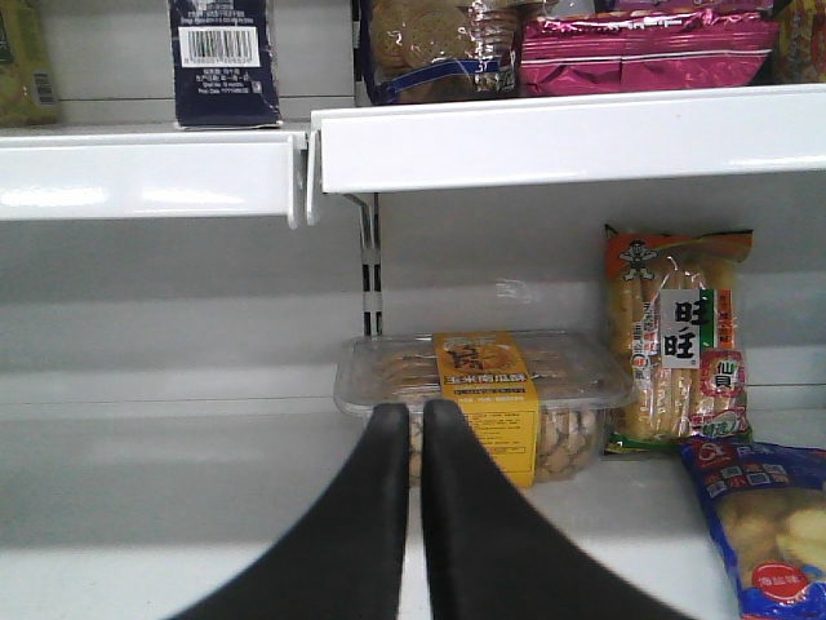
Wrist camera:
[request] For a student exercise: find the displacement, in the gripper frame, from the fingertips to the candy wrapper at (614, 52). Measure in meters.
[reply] right by 0.103, up by 0.066, forward by 0.237
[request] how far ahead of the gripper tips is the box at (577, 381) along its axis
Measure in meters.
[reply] 0.346
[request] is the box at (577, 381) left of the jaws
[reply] No
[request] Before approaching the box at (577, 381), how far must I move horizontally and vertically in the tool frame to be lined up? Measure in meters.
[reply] right by 0.135, down by 0.180
